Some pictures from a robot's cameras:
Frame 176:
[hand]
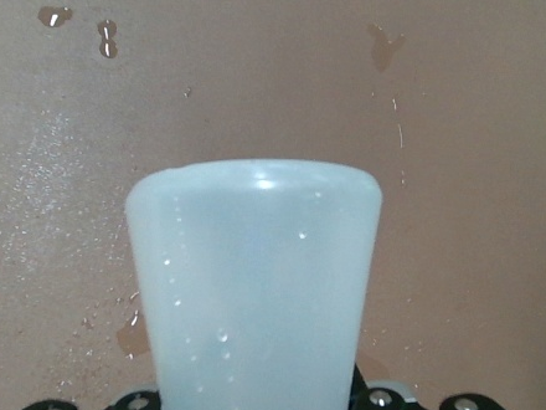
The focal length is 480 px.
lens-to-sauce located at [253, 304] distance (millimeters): 114
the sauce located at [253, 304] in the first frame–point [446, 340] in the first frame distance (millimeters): 251
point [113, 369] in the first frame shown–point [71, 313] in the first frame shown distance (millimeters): 37
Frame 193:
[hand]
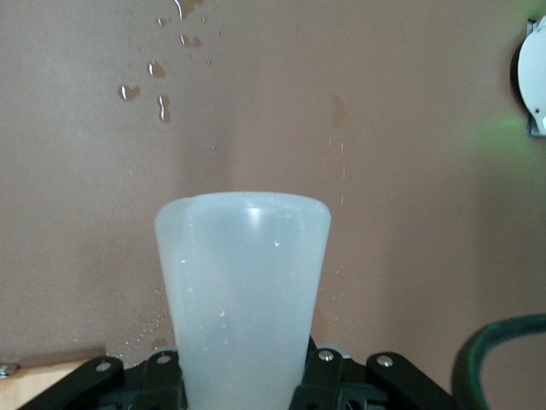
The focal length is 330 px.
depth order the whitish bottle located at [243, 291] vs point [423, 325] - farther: point [423, 325]
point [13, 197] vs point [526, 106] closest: point [13, 197]
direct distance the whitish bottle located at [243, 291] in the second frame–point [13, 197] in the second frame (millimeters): 252
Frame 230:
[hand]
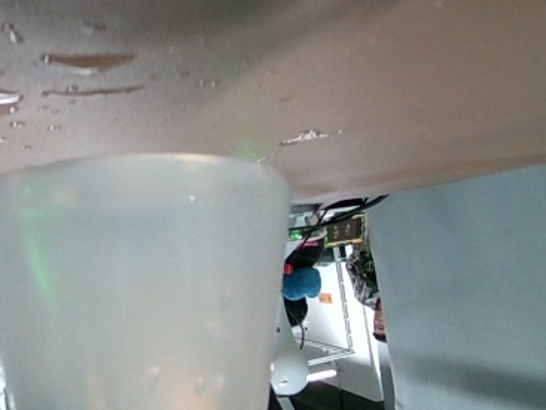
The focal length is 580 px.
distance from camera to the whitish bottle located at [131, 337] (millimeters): 105
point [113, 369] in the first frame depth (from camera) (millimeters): 264
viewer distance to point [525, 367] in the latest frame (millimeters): 1724
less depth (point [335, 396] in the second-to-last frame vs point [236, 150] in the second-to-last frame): point [335, 396] in the second-to-last frame
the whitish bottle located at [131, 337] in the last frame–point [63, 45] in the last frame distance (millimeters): 71
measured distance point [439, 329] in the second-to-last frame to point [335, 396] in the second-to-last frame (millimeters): 437
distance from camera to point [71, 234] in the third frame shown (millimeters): 102
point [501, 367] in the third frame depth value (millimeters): 1801
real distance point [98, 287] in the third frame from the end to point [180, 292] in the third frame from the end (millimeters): 169
